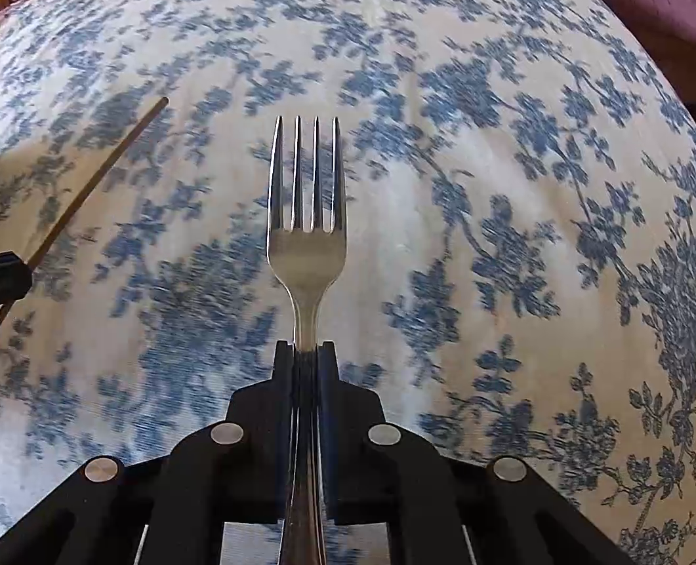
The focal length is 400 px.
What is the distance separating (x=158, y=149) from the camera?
0.683ft

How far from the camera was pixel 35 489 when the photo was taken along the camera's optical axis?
12.8 centimetres

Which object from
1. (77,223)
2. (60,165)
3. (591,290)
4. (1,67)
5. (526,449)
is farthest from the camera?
(1,67)

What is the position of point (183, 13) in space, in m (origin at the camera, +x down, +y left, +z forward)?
(-0.248, 0.146, 0.289)

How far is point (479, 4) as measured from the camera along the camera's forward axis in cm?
26.2

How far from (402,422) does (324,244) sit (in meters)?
0.071

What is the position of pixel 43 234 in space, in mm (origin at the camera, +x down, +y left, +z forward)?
(-26, 179, 188)

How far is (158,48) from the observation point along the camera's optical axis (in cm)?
26.3

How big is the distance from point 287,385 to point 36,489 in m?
0.149

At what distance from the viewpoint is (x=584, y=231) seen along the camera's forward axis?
0.553 feet

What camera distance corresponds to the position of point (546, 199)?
6.97 inches

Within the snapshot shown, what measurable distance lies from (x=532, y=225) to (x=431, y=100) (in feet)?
0.306

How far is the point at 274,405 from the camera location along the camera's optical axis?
9.2 cm

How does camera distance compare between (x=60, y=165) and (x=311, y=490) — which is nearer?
(x=311, y=490)

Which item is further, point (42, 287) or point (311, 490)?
point (42, 287)

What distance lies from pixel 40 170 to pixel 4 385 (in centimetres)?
15.3

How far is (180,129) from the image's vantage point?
0.214 meters
